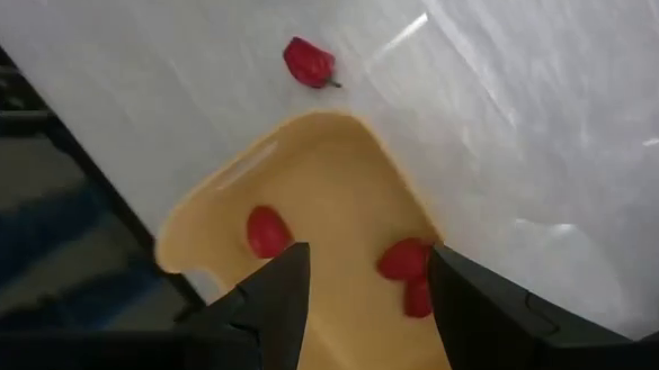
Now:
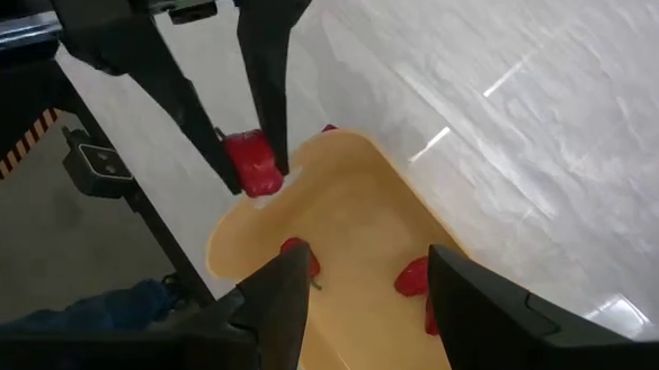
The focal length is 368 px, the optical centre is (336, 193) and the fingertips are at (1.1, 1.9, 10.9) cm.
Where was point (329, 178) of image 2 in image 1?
[304, 143]
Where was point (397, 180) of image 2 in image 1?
[378, 153]
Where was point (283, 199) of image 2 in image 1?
[252, 170]
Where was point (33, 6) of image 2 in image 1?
out of view
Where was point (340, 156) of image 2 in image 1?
[319, 130]
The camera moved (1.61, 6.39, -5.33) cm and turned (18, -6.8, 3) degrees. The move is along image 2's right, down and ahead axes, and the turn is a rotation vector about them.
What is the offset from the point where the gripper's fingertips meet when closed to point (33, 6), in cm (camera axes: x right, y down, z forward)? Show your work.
Same point in image 1: out of view, so can't triangulate
Estimated depth ≈ 12.1 cm
Right of the camera = (x - centre x) × depth / focal length = (33 - 336) × 12.1 / 368 = -10.0 cm
Down from the camera = (y - centre y) × depth / focal length = (6 - 193) × 12.1 / 368 = -6.1 cm
Offset = (right, down, depth) - fingertips = (-10.0, -6.1, 12.1) - (1.1, 1.9, 10.9) = (-11.1, -8.0, 1.2) cm
Between the fingers? no
